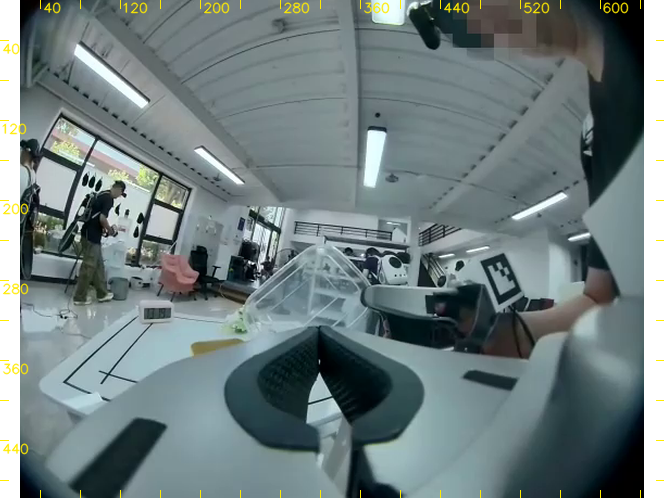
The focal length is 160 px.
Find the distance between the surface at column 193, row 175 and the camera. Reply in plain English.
It's 2.9 m away.
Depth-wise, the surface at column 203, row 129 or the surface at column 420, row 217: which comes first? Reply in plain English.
Closer: the surface at column 203, row 129
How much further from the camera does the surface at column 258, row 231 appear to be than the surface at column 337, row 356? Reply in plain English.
Depth difference is 4.3 m.
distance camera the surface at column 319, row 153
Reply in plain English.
The camera is 2.3 m from the surface at column 319, row 153.
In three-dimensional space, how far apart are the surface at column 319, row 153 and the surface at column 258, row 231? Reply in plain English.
About 3.0 m, straight-line.
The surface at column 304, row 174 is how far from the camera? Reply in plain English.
It's about 3.0 m away.
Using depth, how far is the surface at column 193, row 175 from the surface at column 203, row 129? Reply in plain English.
Just about 1.9 m.
